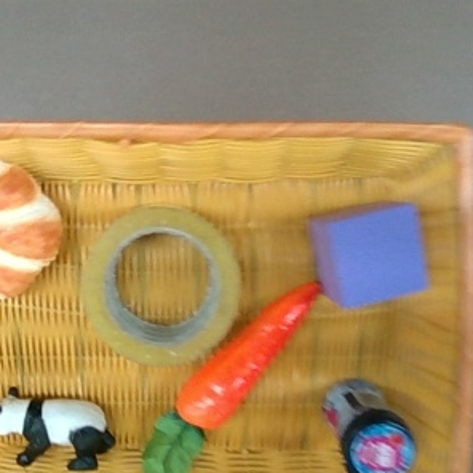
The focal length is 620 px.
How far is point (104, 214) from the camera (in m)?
0.472
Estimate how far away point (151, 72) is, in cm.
45.9
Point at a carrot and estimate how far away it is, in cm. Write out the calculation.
Pixel: (214, 393)
Opposite edges: (186, 421), (321, 287)
Size in the image = √((321 − 186)² + (421 − 287)²) = 190 px
Physical size ≈ 14.2 cm
Depth = focal length × physical size / size in the image = 620 × 14.2 / 190 = 46.3 cm
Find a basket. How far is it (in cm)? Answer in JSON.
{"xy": [256, 181], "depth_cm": 46.7}
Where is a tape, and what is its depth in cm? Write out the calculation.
Pixel: (151, 342)
Opposite edges: (161, 206), (161, 365)
Size in the image = 365 − 206 = 159 px
Physical size ≈ 11.1 cm
Depth = focal length × physical size / size in the image = 620 × 11.1 / 159 = 43.3 cm
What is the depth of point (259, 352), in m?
0.457
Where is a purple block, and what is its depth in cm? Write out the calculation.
Pixel: (371, 253)
Opposite edges: (317, 265), (423, 243)
Size in the image = √((423 − 317)² + (265 − 243)²) = 108 px
Physical size ≈ 7.5 cm
Depth = focal length × physical size / size in the image = 620 × 7.5 / 108 = 43.1 cm
